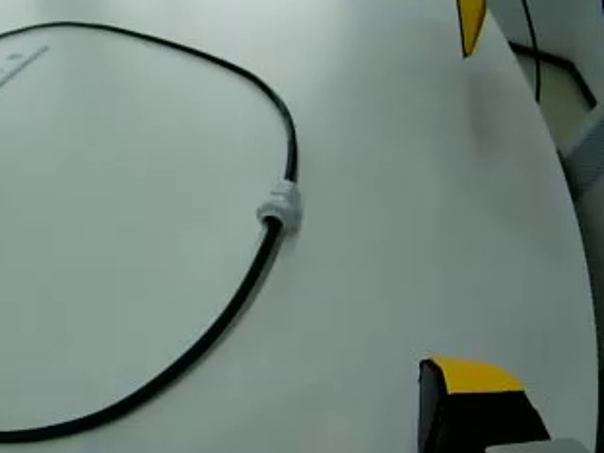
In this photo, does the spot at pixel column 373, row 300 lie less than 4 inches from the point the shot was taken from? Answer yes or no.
No
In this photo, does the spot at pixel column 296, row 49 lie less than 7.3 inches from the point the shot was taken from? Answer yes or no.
No
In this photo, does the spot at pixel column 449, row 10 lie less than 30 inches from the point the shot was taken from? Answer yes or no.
Yes
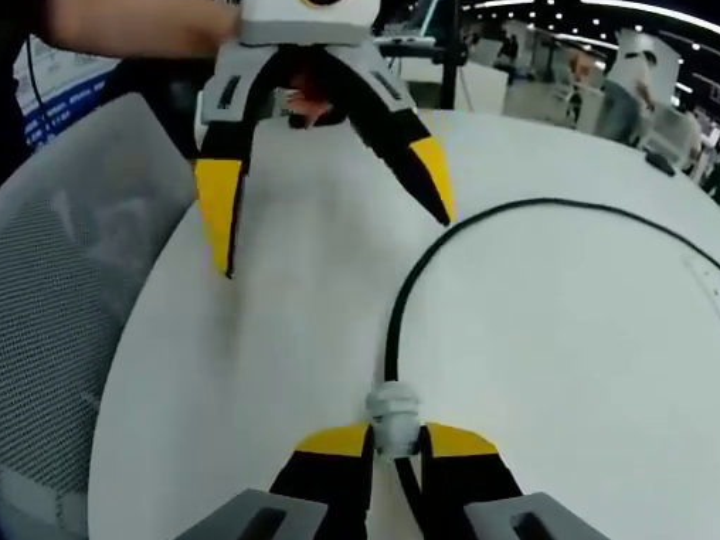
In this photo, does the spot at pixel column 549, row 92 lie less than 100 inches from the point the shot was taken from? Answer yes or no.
No
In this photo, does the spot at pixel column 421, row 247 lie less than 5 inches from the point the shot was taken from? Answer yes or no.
No
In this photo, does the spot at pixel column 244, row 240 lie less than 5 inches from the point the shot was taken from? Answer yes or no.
No
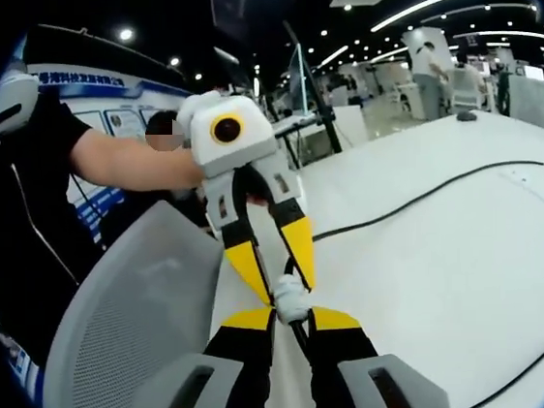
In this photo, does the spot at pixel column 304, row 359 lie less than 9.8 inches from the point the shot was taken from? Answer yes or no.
Yes
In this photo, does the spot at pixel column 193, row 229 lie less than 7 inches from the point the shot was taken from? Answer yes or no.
No
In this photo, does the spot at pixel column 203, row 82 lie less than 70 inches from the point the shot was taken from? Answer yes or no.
No
